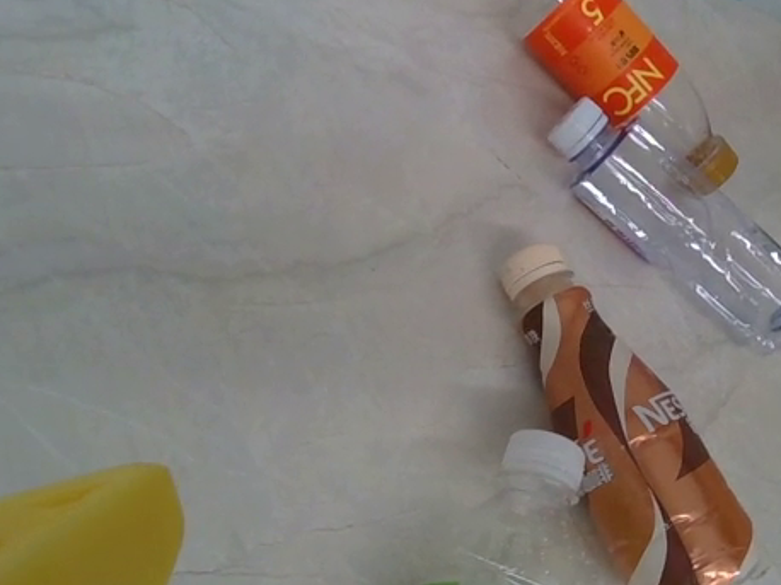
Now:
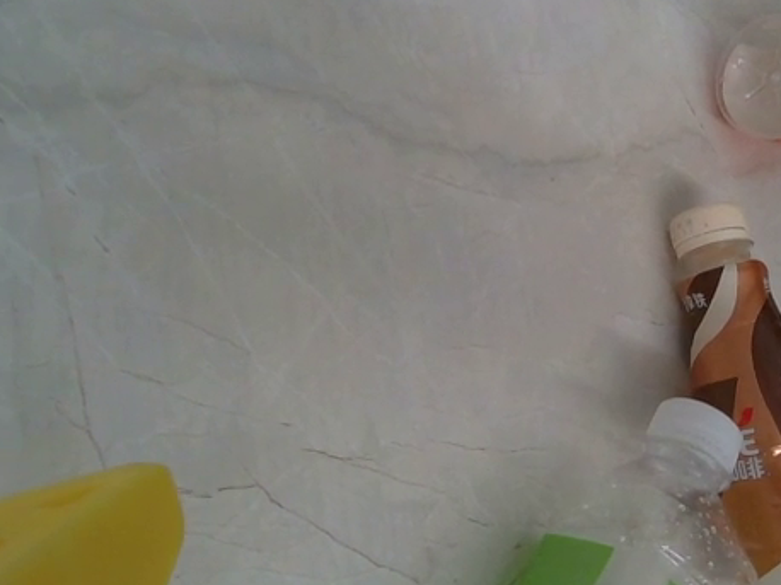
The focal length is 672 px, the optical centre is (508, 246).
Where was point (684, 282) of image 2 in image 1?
[520, 323]
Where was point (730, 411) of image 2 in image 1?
[571, 429]
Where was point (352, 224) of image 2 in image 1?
[181, 366]
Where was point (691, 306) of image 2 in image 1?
[530, 342]
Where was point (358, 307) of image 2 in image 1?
[202, 436]
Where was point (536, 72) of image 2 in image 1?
[337, 182]
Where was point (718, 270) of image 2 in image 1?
[540, 305]
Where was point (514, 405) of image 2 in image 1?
[374, 478]
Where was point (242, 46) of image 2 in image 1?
[47, 247]
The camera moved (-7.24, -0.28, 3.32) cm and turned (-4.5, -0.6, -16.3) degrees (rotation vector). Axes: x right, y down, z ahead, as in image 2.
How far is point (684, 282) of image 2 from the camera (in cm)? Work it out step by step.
Match in image 1: (520, 323)
Lens distortion: small
With the camera's turn undone = (520, 323) rotated by (4.5, 0.6, 16.3) degrees = (512, 272)
Shift in x = 512 - 684 = -172 px
Pixels from centre = 512 - 508 = 4 px
Depth = (focal length * move right - pixels from centre * move ahead) / shift = (672 * (-7.24) - 4 * 3.32) / (-172) = (-4865.28 - 13.28) / (-172) = -4878.56 / (-172) = 28.4 cm
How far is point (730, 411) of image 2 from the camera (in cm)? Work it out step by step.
Match in image 1: (571, 429)
Lens distortion: small
With the camera's turn undone = (571, 429) rotated by (4.5, 0.6, 16.3) degrees = (531, 385)
Shift in x = 531 - 730 = -199 px
Pixels from centre = 531 - 508 = 23 px
Depth = (focal length * move right - pixels from centre * move ahead) / shift = (672 * (-7.24) - 23 * 3.32) / (-199) = (-4865.28 - 76.36) / (-199) = -4941.64 / (-199) = 24.8 cm
